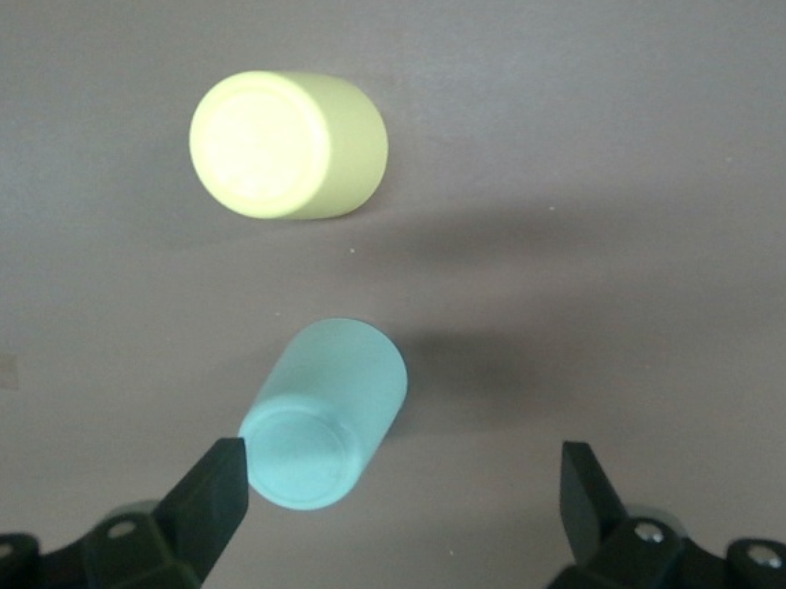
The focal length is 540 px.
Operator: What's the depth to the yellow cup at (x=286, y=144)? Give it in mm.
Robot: 204 millimetres
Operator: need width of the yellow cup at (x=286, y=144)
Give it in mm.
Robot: 56 millimetres
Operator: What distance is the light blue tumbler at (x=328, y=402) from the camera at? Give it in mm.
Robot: 221 millimetres
